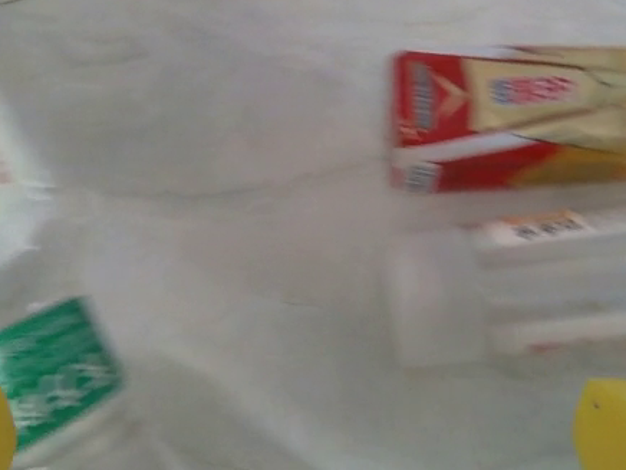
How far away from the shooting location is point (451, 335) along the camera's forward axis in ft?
0.758

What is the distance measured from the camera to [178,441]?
25.8cm

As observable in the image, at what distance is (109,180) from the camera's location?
340mm

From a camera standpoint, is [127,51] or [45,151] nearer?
[45,151]

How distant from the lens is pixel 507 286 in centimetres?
22.8

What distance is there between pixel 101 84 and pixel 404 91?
0.229m

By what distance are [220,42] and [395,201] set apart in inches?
7.25

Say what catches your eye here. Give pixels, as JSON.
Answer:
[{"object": "dark-green-labelled bottle", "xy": [32, 391]}, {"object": "clear orange-capped bottle", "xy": [547, 285]}]

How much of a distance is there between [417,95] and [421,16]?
15.3 cm

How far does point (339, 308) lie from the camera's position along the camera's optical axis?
0.933 feet

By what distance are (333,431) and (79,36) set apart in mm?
343

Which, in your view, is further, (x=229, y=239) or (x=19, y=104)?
(x=19, y=104)

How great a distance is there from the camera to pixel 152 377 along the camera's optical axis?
275mm

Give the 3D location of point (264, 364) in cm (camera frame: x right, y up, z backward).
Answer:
(-2.3, -6.2, -27.3)

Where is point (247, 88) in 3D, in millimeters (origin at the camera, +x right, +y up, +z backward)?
(-44, 98, -369)

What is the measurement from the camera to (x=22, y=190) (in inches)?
5.06

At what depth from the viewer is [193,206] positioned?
0.324m

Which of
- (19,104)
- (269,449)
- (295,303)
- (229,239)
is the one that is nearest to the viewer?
(269,449)
